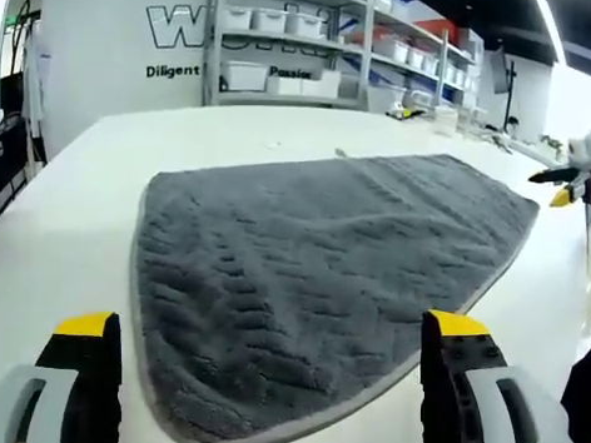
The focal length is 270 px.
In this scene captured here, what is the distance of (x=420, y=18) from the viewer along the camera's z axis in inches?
122.07

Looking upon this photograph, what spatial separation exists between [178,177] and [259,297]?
223 mm

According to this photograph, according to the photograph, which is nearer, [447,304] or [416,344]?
[416,344]

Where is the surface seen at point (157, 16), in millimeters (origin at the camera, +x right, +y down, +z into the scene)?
(-1260, -1916, 1683)

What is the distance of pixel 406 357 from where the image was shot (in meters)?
0.146

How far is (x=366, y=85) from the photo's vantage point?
2.398 meters

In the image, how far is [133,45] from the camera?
1.721m

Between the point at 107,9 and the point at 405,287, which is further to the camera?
the point at 107,9

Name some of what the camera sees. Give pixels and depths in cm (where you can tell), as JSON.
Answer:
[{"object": "grey towel", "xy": [303, 264], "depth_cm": 21.6}, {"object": "white table", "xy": [28, 252]}]

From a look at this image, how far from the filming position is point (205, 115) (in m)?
0.763

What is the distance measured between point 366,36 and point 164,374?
9.633 feet

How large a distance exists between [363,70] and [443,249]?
2667 millimetres

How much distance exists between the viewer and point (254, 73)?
7.016ft

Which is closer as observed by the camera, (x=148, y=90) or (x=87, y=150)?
(x=87, y=150)

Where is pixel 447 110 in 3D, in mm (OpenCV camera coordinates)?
(740, -503, 1035)

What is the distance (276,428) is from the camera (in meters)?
0.103

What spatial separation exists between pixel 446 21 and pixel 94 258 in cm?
568.5

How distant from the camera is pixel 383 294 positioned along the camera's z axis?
0.643 feet
